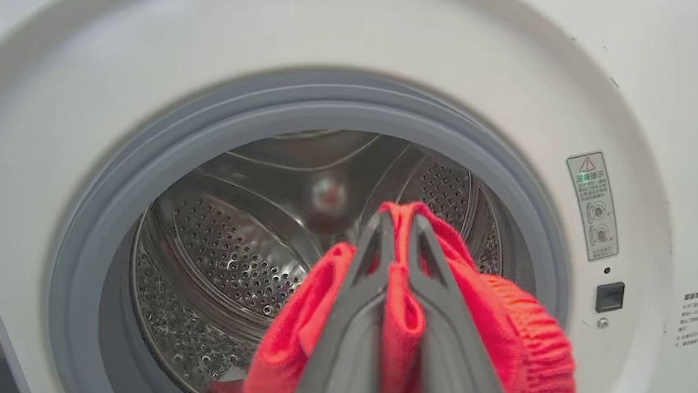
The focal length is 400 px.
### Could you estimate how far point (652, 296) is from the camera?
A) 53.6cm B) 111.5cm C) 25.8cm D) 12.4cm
C) 25.8cm

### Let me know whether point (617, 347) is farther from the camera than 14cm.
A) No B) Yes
B) Yes

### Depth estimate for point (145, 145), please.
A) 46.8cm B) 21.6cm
B) 21.6cm

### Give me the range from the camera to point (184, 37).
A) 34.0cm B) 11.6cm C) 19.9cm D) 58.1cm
C) 19.9cm

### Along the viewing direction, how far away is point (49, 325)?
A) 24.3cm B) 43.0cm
A) 24.3cm

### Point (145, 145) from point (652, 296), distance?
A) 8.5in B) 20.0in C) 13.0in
C) 13.0in

